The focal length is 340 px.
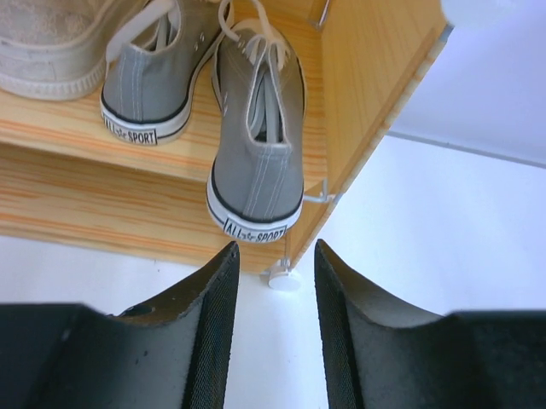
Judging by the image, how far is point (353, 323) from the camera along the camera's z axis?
2.86 inches

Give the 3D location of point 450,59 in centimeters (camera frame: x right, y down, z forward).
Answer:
(27.3, -23.3, 52.4)

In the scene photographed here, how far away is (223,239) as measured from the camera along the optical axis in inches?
14.93

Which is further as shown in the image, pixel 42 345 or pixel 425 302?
pixel 425 302

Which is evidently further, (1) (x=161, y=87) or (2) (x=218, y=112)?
(2) (x=218, y=112)

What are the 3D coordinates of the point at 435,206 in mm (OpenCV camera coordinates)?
(254, 1, 537)

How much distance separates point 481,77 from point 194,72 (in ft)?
1.66

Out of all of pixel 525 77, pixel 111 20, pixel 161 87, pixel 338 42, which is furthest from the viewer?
pixel 525 77

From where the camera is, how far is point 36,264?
0.32 metres

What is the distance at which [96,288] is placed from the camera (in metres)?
0.32

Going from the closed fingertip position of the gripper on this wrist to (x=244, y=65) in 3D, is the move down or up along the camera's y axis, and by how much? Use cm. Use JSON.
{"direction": "up", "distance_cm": 11.7}

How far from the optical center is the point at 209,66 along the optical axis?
0.32 metres

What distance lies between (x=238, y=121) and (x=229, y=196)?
4.7 cm

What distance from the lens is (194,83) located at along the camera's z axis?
0.29m

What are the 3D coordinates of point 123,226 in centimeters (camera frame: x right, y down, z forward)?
(-16.6, 2.2, 35.6)

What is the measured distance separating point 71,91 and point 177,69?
0.309ft

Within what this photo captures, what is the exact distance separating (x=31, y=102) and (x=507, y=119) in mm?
738

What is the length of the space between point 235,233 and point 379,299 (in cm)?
14.0

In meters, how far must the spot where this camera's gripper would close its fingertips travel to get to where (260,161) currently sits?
0.05

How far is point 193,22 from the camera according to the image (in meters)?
0.26

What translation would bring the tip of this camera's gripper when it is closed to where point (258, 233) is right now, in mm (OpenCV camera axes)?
(-10, -1, 61)

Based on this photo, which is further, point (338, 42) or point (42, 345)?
point (338, 42)

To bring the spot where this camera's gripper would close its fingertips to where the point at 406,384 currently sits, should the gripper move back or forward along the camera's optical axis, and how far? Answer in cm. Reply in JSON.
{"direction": "back", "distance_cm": 9.9}

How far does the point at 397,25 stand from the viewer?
0.20 metres

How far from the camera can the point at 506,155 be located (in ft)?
2.32

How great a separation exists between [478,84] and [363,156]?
1.594 ft

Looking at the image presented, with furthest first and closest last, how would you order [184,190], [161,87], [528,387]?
[184,190], [161,87], [528,387]
